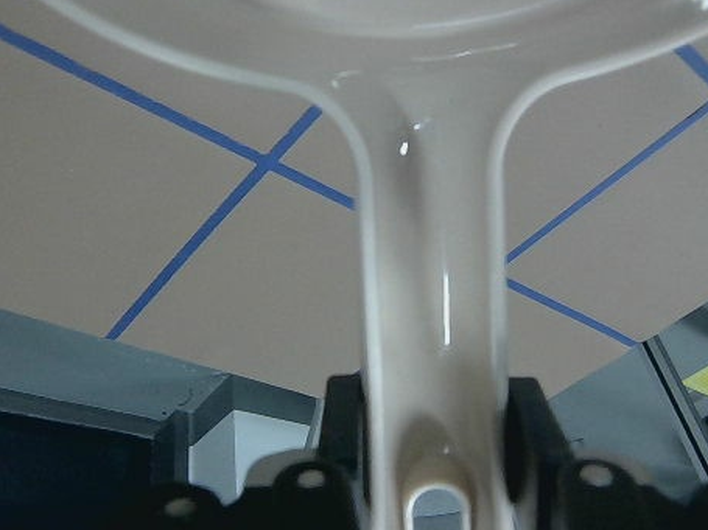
(1) Is the separation between pixel (237, 348) and the camera under 31 cm?
Solution: No
(2) By how much does the camera's distance to pixel (683, 210) exceed its distance to pixel (83, 115)? In centimetres, please.
Solution: 15.5
(3) camera to pixel (581, 216) distance pls
In centimetres, please.
Solution: 59.4
(4) What is the depth value of pixel (53, 185)? In centimetres, please.
Solution: 48.9
(5) Looking at this photo, what's the depth of pixel (347, 33)? In centimetres, please.
Solution: 19.2
(6) Estimate how far from the lens pixel (257, 347) is. In centimetres, please.
Solution: 67.0
(7) Report the point-to-point distance between pixel (237, 348) and pixel (581, 216). In centimetres, please.
Solution: 32.4
